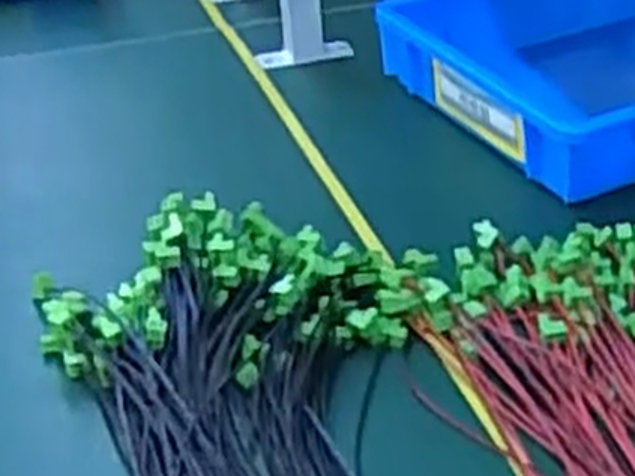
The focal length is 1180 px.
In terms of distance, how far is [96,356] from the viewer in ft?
2.330

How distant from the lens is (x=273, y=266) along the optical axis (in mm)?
764

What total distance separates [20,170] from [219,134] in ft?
0.655

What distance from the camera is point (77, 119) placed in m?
1.097

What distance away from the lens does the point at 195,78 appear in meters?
1.052

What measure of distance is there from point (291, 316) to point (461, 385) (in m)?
0.114

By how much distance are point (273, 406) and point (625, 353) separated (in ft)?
0.682

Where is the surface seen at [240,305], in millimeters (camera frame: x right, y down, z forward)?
(-45, 41, 739)

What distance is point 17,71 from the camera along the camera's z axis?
1.102 meters

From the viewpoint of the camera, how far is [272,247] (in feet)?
2.540

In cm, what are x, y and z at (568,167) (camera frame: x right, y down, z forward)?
(18.2, -5.1, 84.1)

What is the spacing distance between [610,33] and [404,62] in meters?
0.249

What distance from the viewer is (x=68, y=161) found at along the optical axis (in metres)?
1.115

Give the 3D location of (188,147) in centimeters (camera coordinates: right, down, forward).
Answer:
(-11.1, -8.0, 106.3)

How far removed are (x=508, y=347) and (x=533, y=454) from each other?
0.254 ft

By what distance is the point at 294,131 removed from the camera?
1008 millimetres

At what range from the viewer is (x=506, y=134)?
903 mm
